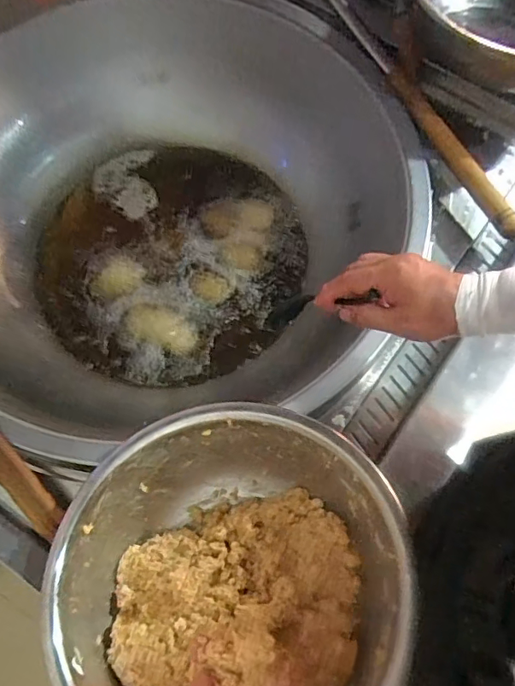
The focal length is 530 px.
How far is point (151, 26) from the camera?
0.961 m

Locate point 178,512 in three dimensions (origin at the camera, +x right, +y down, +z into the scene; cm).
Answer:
(-9.9, 21.2, 63.8)

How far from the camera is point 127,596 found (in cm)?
56.5

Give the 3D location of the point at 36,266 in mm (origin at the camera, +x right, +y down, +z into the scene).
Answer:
(-369, -122, 918)

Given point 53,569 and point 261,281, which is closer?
point 53,569

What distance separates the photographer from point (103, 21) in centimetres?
95.0

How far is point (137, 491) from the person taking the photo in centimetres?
60.4

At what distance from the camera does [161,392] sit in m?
0.839

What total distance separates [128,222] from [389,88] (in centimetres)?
48.2

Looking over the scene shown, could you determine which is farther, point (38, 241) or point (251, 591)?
point (38, 241)

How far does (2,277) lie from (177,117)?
41.9 centimetres

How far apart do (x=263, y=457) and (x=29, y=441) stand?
0.286m

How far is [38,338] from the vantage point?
85.8 cm

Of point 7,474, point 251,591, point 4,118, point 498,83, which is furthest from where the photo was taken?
point 4,118

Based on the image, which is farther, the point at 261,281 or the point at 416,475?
the point at 261,281

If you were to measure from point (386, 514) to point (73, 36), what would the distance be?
2.975 feet

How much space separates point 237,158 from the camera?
3.292 ft

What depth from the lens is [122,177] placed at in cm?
101.2

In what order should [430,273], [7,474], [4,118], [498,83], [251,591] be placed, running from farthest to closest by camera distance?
[4,118] → [498,83] → [7,474] → [251,591] → [430,273]

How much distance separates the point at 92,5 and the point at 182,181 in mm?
289

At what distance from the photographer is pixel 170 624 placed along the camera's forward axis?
0.539 metres

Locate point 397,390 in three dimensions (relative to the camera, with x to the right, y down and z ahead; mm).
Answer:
(192, 67, 719)

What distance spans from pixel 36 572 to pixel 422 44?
880 mm
